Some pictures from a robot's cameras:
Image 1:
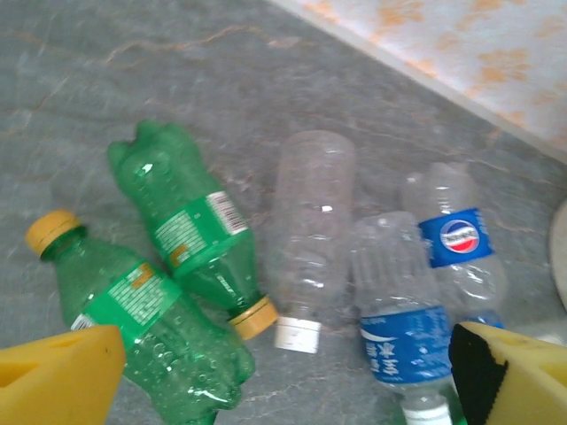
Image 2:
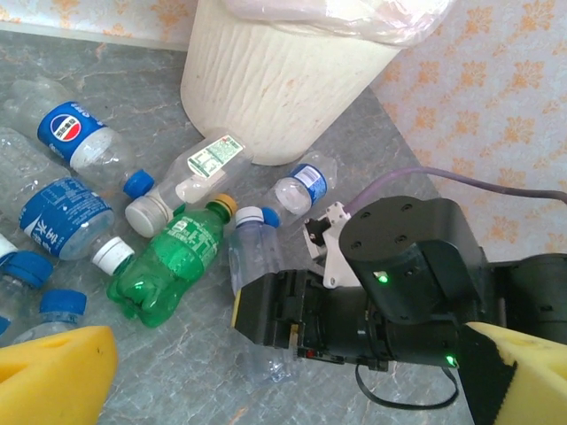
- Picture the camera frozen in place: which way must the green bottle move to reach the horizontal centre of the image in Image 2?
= right
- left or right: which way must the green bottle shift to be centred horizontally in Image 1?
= right
